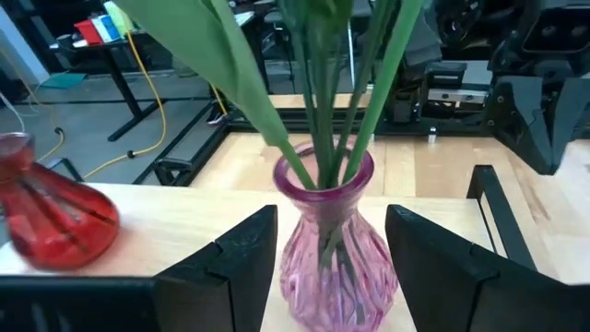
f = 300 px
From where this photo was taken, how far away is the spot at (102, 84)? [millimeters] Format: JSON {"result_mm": 3755}
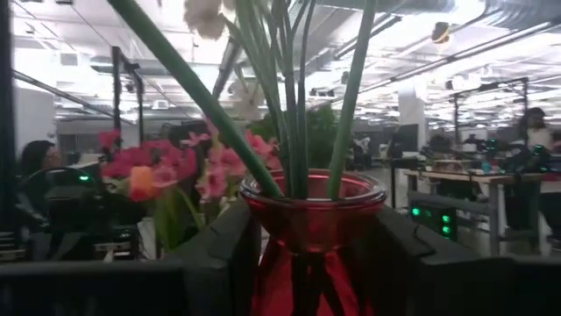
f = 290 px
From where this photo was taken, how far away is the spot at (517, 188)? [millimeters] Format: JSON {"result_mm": 3037}
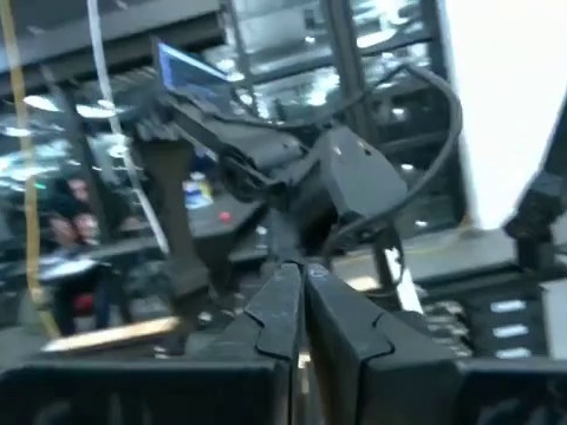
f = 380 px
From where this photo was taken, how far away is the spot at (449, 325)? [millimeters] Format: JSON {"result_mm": 667}
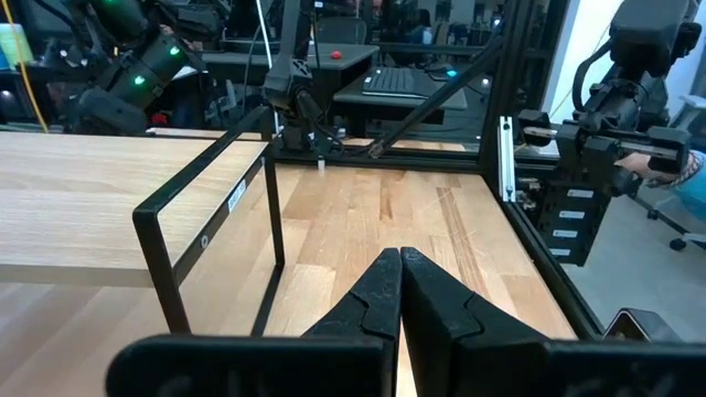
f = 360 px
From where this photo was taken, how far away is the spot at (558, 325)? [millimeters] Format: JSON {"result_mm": 346}
